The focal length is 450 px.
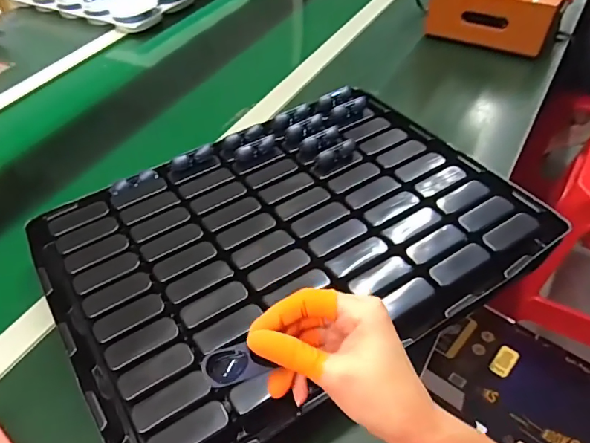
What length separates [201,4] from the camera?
1.088 metres

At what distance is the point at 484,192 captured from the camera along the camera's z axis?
0.501 m

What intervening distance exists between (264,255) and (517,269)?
241 millimetres

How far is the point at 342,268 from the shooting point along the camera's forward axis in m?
0.430

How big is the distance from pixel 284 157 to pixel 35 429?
0.387 m

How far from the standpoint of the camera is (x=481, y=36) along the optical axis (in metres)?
0.827

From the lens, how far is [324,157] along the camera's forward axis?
0.526m

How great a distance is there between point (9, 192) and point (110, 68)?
0.423m

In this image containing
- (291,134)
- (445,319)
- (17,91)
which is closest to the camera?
(445,319)

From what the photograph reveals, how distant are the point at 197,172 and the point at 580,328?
3.596 ft

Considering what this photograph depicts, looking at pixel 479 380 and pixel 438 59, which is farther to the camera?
pixel 479 380

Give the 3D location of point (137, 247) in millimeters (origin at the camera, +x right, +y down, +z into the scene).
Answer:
(-165, 28, 454)

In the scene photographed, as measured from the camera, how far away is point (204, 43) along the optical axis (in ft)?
4.175

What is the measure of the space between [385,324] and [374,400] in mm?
44

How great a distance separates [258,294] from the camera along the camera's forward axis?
1.348 feet

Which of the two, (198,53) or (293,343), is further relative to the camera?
(198,53)

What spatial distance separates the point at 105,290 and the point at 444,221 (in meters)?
0.347

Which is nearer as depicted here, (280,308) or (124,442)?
(280,308)

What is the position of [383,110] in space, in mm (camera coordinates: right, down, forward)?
(117, -148, 631)

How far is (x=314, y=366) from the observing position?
0.836 ft

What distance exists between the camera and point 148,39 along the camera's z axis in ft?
3.289

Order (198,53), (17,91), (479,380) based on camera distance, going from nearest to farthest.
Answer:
1. (17,91)
2. (479,380)
3. (198,53)

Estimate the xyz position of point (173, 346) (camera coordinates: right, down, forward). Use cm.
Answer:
(-10.6, 10.9, 37.4)
